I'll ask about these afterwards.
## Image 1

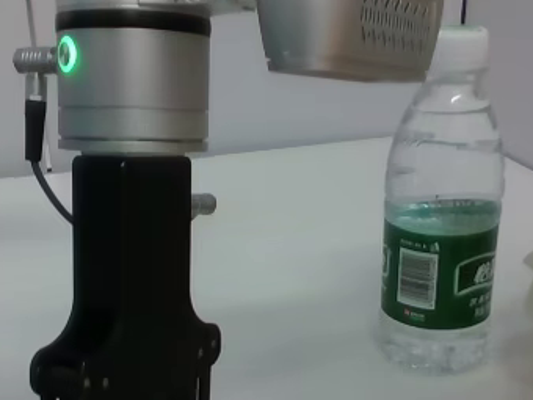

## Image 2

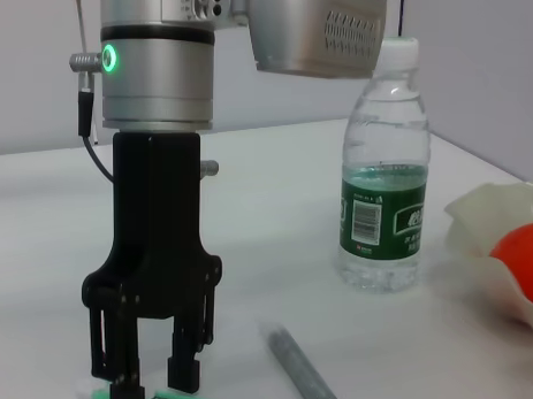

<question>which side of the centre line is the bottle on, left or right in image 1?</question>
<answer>Right</answer>
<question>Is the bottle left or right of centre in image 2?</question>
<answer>Right</answer>
